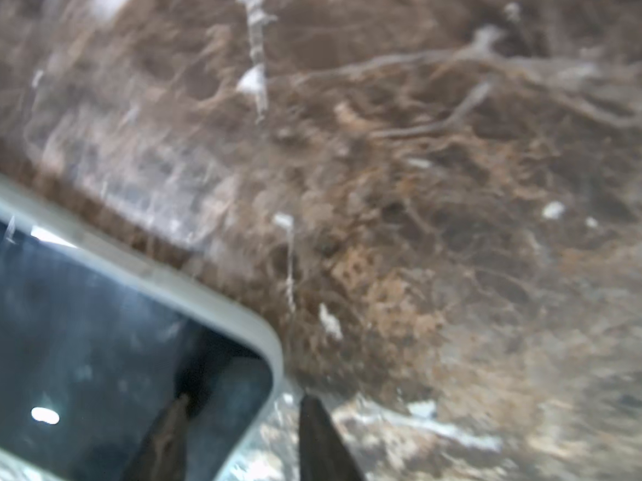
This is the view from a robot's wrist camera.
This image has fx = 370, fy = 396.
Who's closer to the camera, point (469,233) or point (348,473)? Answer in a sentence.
Looking at point (469,233) and point (348,473), what sits nearer the lens is point (348,473).
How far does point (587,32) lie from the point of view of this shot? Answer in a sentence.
From the viewpoint of this photo, point (587,32) is 8.4 cm away.
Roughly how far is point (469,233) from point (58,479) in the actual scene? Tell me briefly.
The distance of point (469,233) from point (58,479) is about 13.3 cm.
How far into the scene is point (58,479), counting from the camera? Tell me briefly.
The z-distance from the camera to point (58,479) is 10.2 cm.
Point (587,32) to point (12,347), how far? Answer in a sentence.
A string stretched from point (587,32) to point (12,347) would measure 14.8 cm.
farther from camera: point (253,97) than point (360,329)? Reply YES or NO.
NO
